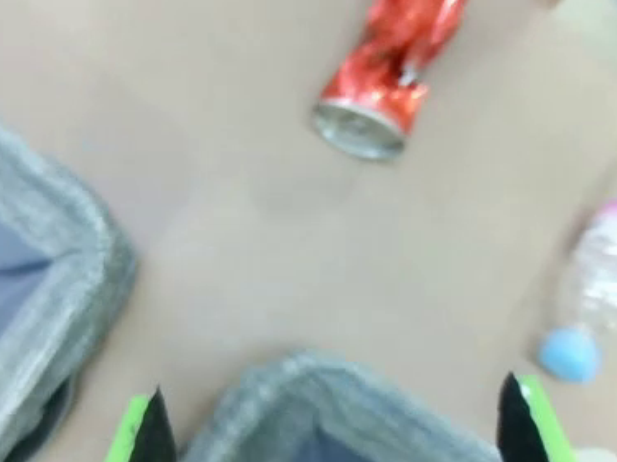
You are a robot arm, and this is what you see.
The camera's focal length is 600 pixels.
estimated depth of pixel x=260, y=53	0.334 meters
the crushed red can at x=397, y=43 distance from viewpoint	0.304 meters
camera-nearest of pixel x=252, y=55 and pixel x=61, y=242	Pixel x=61, y=242
camera depth of pixel x=514, y=36	0.367 meters
pixel x=524, y=351 / the crushed red can at x=397, y=43 distance	0.188 meters
